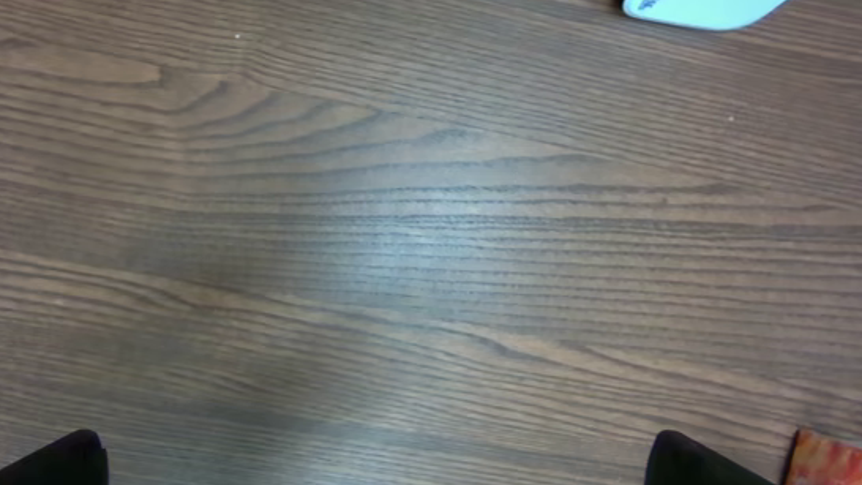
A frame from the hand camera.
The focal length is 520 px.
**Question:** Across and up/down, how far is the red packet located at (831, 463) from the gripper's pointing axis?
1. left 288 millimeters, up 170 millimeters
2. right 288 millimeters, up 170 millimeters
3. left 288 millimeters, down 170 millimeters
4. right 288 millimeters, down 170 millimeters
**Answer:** 4.

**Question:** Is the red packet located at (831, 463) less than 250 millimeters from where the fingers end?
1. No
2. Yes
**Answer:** 1.

